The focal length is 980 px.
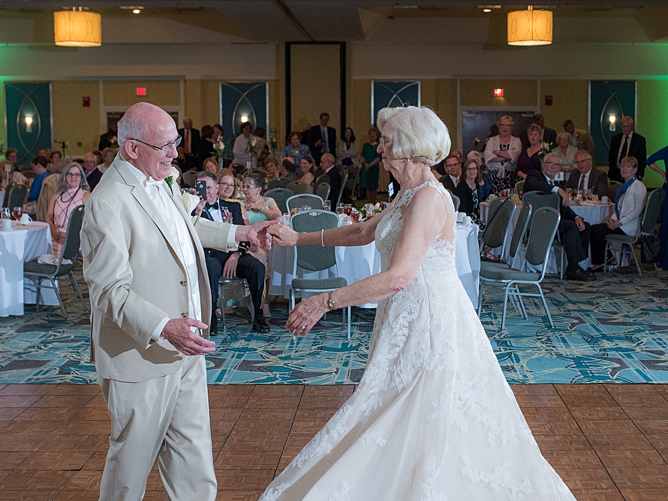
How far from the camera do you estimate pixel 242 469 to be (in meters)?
4.37

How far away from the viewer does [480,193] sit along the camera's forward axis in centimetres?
1120

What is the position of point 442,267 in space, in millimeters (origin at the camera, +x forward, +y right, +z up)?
(3024, 335, -52)

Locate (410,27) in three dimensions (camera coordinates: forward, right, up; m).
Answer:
(20.76, 1.62, 4.68)

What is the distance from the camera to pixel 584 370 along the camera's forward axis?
624 centimetres

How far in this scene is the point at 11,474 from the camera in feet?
14.2

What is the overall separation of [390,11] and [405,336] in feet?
56.8

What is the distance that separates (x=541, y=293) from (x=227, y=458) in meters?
3.99

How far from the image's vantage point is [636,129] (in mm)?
21394

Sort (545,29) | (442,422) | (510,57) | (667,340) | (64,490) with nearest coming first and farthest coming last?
(442,422)
(64,490)
(667,340)
(545,29)
(510,57)

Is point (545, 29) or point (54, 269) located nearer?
point (54, 269)

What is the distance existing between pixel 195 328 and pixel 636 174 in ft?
27.9

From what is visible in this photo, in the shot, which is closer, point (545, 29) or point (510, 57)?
point (545, 29)

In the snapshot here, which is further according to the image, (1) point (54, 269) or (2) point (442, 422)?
(1) point (54, 269)

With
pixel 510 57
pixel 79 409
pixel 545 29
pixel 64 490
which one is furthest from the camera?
pixel 510 57

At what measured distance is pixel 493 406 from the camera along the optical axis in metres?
2.96

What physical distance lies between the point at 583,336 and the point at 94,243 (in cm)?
513

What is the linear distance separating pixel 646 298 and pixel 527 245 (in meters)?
1.85

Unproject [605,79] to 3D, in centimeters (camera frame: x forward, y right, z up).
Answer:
(2131, 591, 372)

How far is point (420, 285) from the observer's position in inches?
118

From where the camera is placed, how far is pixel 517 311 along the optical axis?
8441mm

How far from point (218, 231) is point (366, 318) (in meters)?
4.69

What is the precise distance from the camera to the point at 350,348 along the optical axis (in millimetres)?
7061
